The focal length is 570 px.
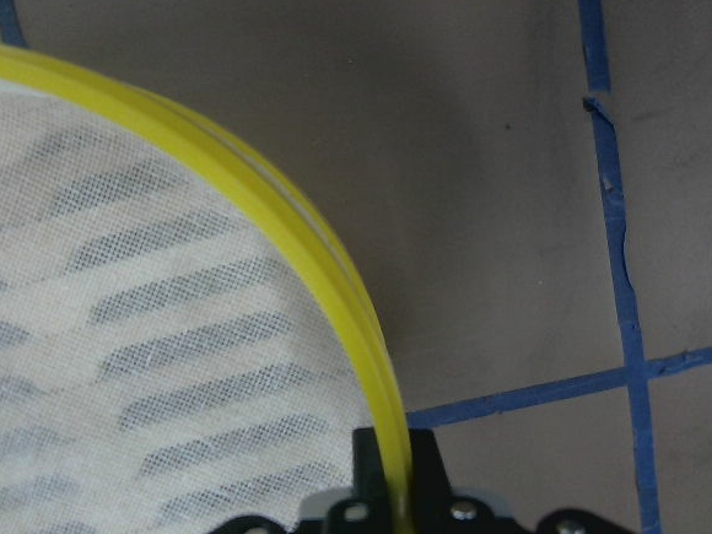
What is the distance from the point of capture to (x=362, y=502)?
11.7 cm

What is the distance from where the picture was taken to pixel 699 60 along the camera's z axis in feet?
0.830

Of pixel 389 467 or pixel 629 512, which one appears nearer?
pixel 389 467

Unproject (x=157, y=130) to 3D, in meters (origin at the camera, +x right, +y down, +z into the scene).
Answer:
(-0.042, -0.029, 0.119)

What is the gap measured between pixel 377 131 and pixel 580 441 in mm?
179

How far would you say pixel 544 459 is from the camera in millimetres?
283

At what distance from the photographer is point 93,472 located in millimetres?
172

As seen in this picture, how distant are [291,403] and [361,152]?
126mm

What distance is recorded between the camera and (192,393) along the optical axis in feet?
0.549

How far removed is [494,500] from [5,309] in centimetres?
14.0

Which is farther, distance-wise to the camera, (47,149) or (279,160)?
(279,160)

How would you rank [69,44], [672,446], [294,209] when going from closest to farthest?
[294,209], [69,44], [672,446]

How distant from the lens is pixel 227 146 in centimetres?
12.7

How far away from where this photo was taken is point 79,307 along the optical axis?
0.532 ft

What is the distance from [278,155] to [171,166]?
10.2cm

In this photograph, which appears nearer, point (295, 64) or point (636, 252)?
point (295, 64)

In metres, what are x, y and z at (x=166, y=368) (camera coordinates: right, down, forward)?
(-0.055, 0.030, 0.166)

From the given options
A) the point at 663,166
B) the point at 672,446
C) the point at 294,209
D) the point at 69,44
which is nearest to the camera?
the point at 294,209

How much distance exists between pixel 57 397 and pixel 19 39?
15.8cm

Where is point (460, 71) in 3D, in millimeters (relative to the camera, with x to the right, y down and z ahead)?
(46, -85, 248)

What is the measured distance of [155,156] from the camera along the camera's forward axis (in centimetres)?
15.0

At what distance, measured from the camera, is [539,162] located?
0.257 metres

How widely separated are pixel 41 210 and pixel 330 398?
95 millimetres
